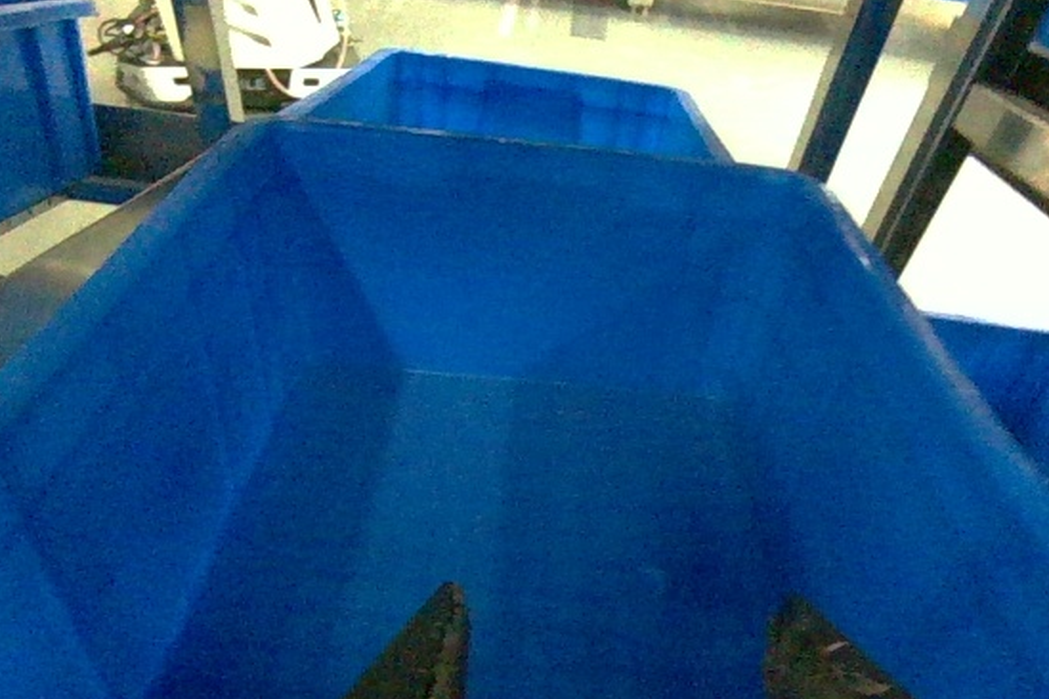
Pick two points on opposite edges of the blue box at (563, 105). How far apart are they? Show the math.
Actual size: about 33.7 cm
Opposite edges: (332, 82), (703, 119)
Size in pixels = sqrt((703 - 332)^2 + (119 - 82)^2) = 373 px
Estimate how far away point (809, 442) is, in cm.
38.5
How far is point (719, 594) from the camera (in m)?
0.405
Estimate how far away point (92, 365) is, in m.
0.257
